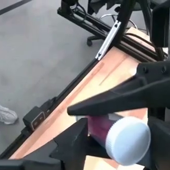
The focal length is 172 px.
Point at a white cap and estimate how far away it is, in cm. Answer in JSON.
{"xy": [128, 139], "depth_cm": 9.3}
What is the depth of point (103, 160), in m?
0.441
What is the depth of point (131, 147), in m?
0.094
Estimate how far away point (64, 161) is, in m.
0.062
